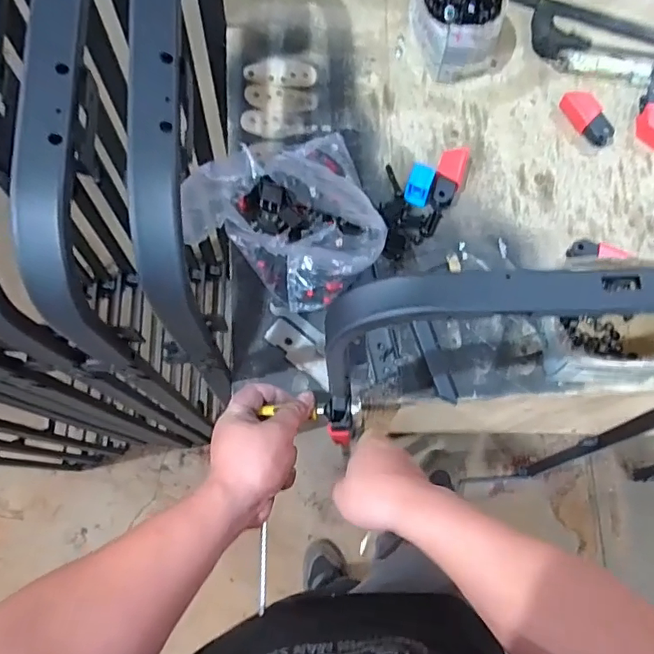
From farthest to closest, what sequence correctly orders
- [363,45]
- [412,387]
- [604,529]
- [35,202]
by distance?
[604,529] → [363,45] → [412,387] → [35,202]

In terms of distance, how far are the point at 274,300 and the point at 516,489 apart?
3.190 feet

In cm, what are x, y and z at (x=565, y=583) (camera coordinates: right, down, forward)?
(16.7, 17.9, 31.1)

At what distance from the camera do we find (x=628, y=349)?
63.8 centimetres

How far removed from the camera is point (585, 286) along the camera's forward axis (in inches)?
12.99

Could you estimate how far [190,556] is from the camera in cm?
36.6

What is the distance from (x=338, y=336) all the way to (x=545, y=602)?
0.781ft

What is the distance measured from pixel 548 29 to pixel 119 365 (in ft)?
2.52

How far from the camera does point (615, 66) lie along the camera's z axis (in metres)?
0.78

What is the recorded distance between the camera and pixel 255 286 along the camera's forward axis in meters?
0.68

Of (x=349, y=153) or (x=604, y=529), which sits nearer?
(x=349, y=153)

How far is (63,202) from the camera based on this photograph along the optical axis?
1.234ft

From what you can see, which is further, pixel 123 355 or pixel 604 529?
pixel 604 529

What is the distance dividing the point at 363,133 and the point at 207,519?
22.25 inches

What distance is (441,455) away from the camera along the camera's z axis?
4.056 feet

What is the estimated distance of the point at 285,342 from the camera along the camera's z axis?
2.150 feet

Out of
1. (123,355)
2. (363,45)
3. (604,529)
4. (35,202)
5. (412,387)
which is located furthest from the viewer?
(604,529)

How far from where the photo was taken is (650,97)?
770 millimetres

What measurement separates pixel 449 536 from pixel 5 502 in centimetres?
132.7

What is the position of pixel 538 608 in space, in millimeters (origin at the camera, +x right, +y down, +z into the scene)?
(148, 197, 312)

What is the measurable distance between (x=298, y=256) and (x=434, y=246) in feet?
0.61

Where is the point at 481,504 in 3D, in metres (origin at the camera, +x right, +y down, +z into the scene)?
(0.426, 0.488, 1.291)

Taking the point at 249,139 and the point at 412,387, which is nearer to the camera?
the point at 412,387
